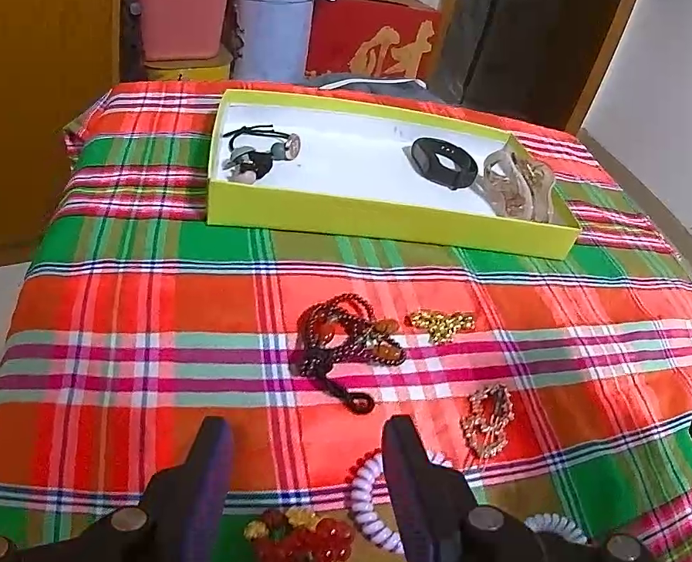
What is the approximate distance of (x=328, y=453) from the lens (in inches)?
8.03

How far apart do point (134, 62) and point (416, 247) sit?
0.814 metres

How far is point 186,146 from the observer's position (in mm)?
355

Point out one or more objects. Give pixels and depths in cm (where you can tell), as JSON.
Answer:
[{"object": "black band", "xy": [444, 159]}, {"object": "plaid cloth", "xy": [163, 306], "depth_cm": 23.9}, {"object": "yellow-green tray", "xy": [379, 221], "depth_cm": 31.0}]

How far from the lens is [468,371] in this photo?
25.7cm

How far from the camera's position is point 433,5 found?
1.307 m

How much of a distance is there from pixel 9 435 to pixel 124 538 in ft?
0.508

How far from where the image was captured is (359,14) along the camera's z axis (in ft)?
3.586

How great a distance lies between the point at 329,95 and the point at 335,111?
8.6 cm

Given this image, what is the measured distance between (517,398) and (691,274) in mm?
337

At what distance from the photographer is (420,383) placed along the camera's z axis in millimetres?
245

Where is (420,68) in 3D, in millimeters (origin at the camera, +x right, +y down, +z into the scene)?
(227, -631, 1305)

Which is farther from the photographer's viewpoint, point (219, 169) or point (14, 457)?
point (219, 169)

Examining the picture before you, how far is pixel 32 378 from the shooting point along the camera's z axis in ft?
0.619

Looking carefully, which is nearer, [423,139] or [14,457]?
[14,457]

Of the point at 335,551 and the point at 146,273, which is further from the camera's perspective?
the point at 146,273

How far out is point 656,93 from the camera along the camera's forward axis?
158.3 centimetres

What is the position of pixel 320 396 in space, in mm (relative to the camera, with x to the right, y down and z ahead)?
(-12, 56, 225)
